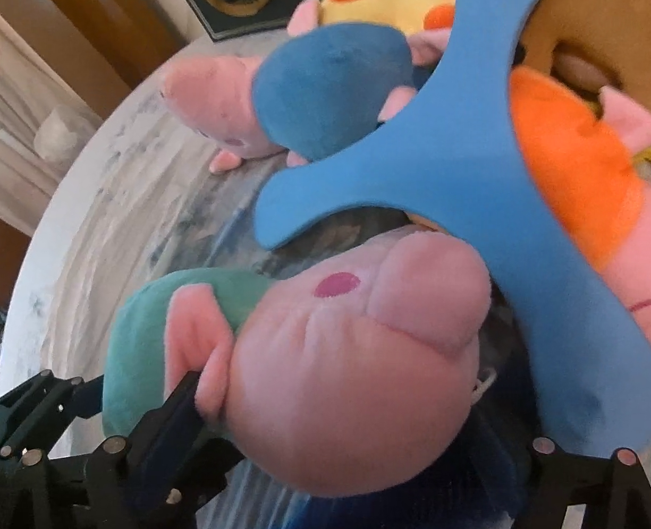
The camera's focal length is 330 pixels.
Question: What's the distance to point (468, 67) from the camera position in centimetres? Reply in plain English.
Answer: About 10.8 cm.

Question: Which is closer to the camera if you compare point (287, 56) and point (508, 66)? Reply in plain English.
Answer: Point (508, 66) is nearer.

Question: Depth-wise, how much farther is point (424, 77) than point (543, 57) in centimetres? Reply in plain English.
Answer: My estimate is 4.8 cm.

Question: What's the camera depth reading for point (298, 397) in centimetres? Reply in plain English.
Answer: About 8.4 cm.

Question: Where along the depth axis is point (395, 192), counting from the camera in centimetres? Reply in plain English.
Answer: That's 13.3 cm.

